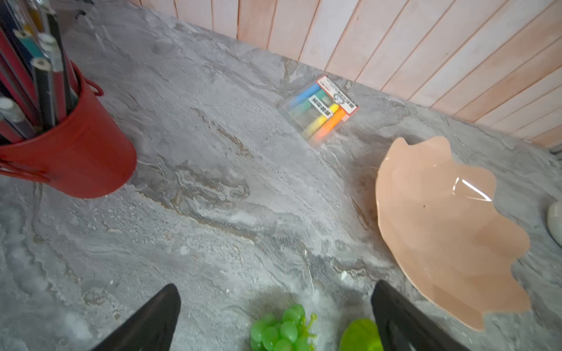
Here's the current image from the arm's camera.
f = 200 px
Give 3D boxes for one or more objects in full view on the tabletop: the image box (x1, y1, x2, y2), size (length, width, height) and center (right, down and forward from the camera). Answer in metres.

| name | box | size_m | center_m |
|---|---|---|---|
| colored marker pack | [278, 75, 359, 146] | [0.131, 0.092, 0.020] | [0.070, -0.112, 0.369] |

